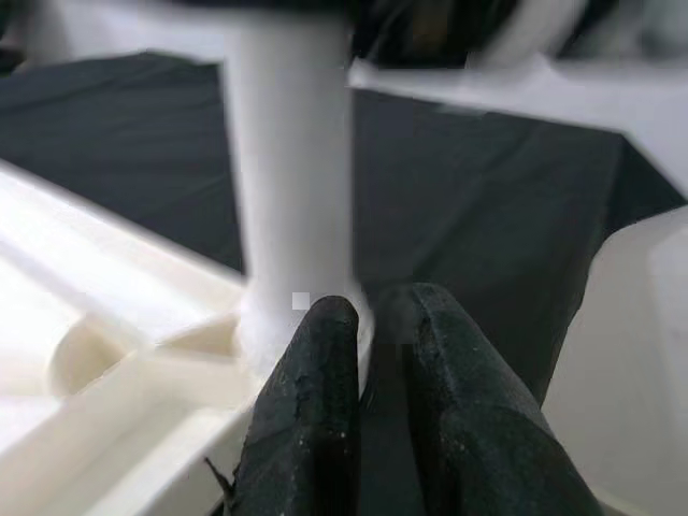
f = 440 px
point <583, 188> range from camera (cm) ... 41.1
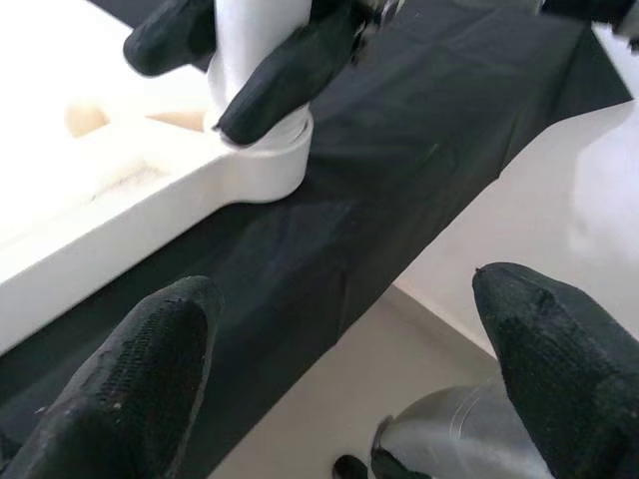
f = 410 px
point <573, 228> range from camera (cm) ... 74.1
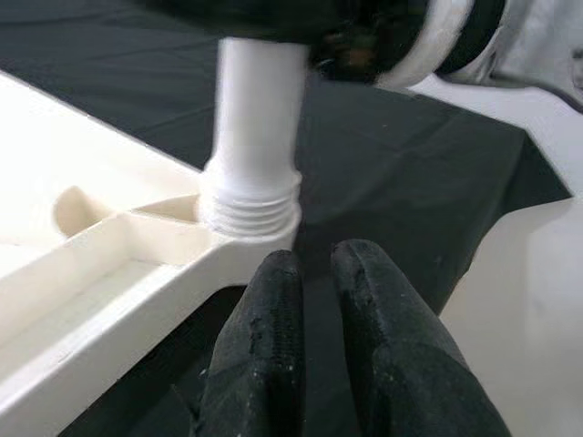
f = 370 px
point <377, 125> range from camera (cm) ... 47.1
